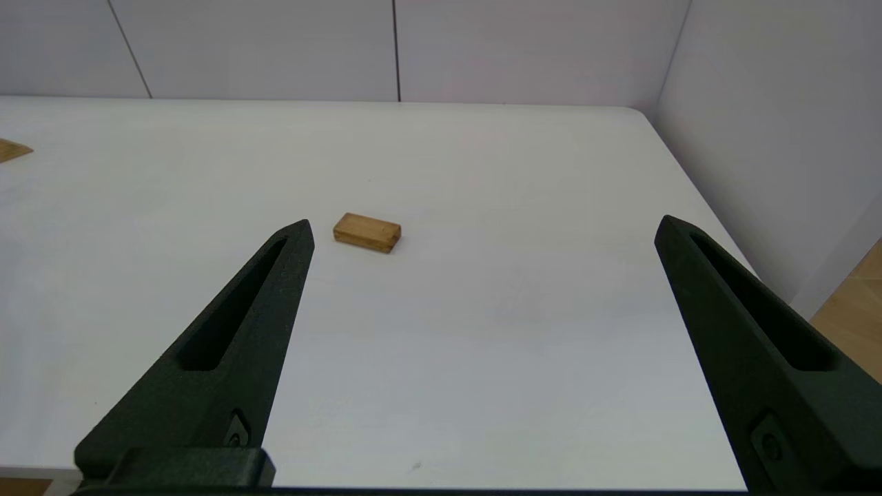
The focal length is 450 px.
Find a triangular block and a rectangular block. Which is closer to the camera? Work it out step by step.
Triangular block: pixel (12, 149), depth ≈ 55.3 cm
Rectangular block: pixel (366, 231), depth ≈ 39.9 cm
Compare the depths: 39.9 < 55.3
Closer: rectangular block
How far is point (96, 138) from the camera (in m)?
0.587
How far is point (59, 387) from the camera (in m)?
0.295
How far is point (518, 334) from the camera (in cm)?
33.0
